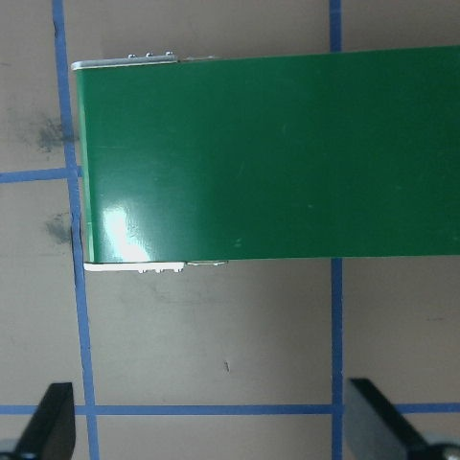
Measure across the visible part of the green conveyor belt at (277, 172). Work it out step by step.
Physical size ~ 15.0 cm
Edges: (274, 56), (280, 258)
Size in pixels = sqrt((280 - 274)**2 + (258 - 56)**2) = 202 px
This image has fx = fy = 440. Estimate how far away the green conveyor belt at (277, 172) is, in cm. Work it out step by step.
Depth = focal length * physical size / size in pixels = 440 * 15.0 / 202 = 32.7 cm
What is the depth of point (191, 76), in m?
0.330
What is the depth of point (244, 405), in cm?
43.0
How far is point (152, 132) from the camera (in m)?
0.338
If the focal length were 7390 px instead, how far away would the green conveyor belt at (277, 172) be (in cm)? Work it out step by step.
Depth = focal length * physical size / size in pixels = 7390 * 15.0 / 202 = 548.8 cm
